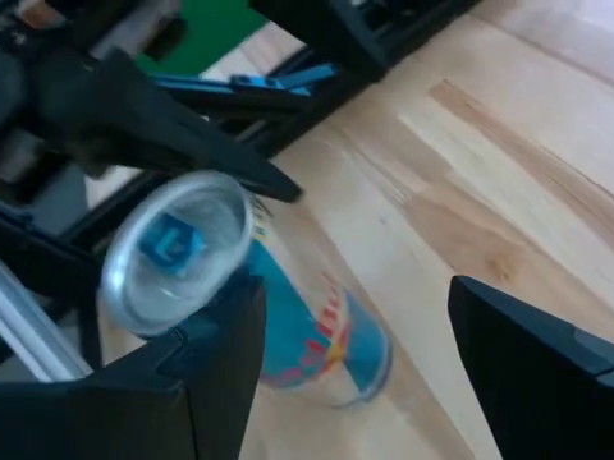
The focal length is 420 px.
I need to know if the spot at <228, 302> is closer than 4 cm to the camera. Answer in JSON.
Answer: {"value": false}
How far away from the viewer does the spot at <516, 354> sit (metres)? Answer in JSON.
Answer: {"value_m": 0.076}
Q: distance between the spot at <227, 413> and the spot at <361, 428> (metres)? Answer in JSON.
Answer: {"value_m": 0.146}
